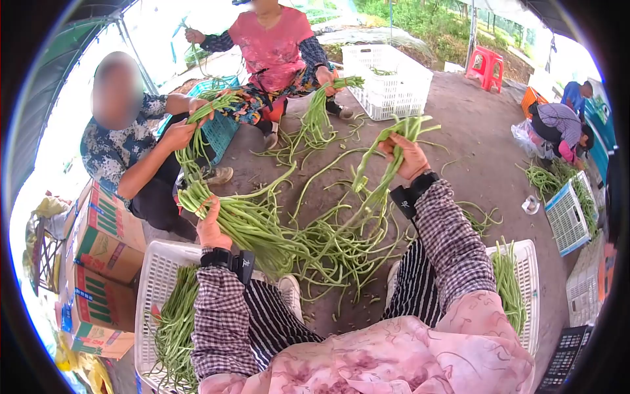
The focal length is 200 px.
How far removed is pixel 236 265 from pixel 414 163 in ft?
1.323

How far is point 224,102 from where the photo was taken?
56.1 cm

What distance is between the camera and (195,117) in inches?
21.70

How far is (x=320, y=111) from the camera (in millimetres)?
816

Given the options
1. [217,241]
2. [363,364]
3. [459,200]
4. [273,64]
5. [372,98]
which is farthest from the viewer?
[372,98]

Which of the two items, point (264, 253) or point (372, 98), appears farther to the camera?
point (372, 98)

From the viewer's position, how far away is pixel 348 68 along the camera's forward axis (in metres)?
1.215

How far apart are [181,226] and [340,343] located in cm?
80.3

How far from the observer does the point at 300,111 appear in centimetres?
125.4

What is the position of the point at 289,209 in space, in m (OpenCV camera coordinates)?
(-0.114, 0.049, 0.895)

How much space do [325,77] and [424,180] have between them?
0.550m

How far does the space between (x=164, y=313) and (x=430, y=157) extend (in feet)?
4.631

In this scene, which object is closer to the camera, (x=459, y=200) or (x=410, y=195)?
(x=410, y=195)

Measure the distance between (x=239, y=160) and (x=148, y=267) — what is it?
30.23 inches

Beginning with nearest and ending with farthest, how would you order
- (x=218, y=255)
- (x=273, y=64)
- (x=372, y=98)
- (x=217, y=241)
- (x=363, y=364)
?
1. (x=363, y=364)
2. (x=217, y=241)
3. (x=218, y=255)
4. (x=273, y=64)
5. (x=372, y=98)

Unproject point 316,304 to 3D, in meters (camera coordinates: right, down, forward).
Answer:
(0.005, 0.395, 0.678)

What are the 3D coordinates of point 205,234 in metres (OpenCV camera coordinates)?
(-0.207, 0.069, 0.338)

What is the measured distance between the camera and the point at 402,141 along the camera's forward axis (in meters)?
0.375

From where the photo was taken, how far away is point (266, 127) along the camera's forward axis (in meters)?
1.084

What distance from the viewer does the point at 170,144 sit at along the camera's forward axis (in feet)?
1.693

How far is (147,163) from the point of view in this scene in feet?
1.632

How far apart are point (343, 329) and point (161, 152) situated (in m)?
0.873
